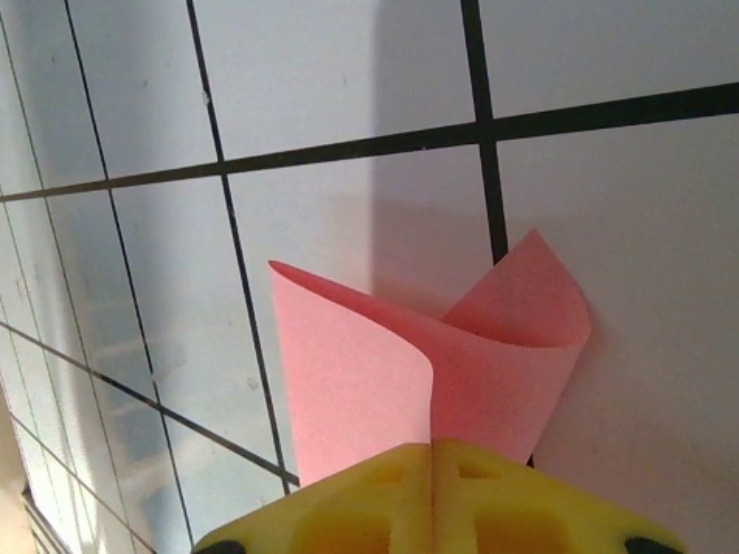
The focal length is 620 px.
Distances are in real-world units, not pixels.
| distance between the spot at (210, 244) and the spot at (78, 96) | 11.1 centimeters |
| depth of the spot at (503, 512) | 7.0 centimeters |
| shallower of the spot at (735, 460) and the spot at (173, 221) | the spot at (735, 460) |
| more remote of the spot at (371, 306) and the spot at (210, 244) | the spot at (210, 244) |
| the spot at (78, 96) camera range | 26.1 centimeters |
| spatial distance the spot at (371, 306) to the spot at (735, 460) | 6.5 centimeters |
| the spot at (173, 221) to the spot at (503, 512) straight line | 17.8 centimeters |
